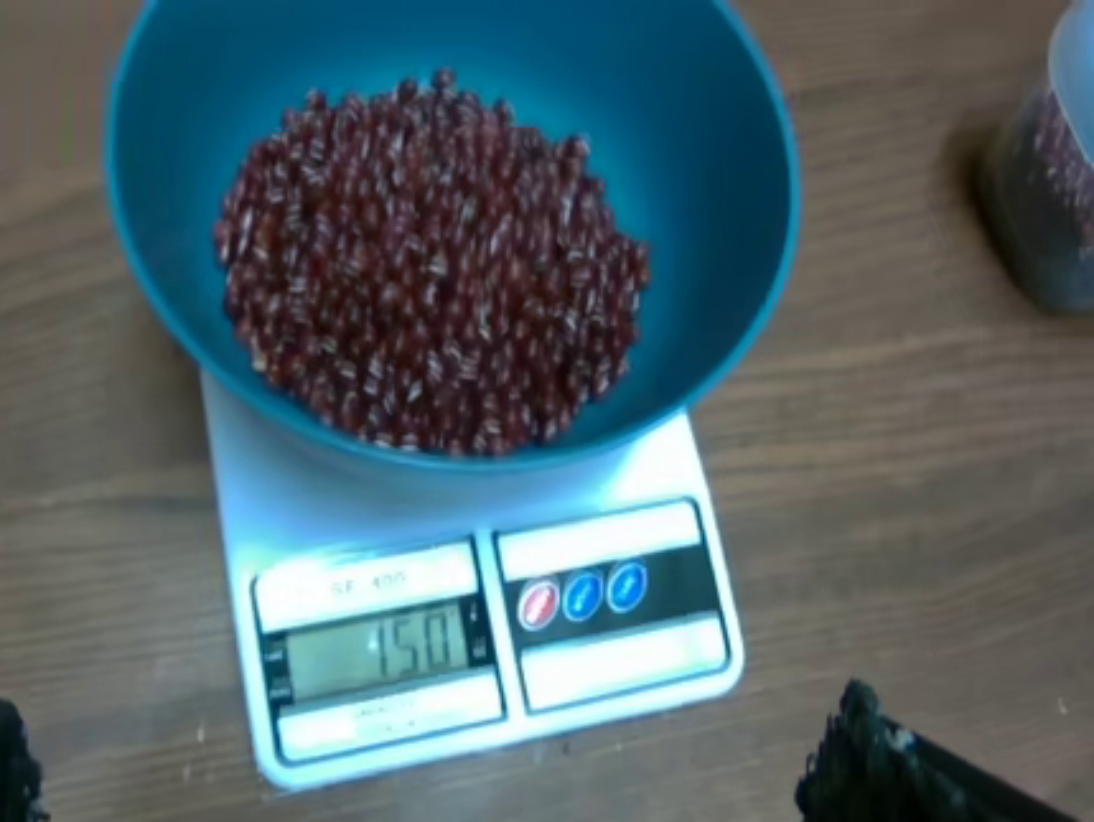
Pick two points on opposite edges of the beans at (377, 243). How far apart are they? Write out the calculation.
Actual size ≈ 12.9 cm
Endpoints: (237, 173), (626, 368)
Size in pixels = √((626 − 237)² + (368 − 173)²) = 435 px
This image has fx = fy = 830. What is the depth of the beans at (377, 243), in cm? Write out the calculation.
Depth = focal length × actual size ÷ size in pixels = 830 × 12.9 ÷ 435 = 24.6 cm
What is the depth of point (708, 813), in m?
0.260
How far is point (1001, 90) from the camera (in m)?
0.365
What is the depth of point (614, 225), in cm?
26.3
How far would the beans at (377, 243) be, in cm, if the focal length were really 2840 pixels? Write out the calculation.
Depth = focal length × actual size ÷ size in pixels = 2840 × 12.9 ÷ 435 = 84.2 cm
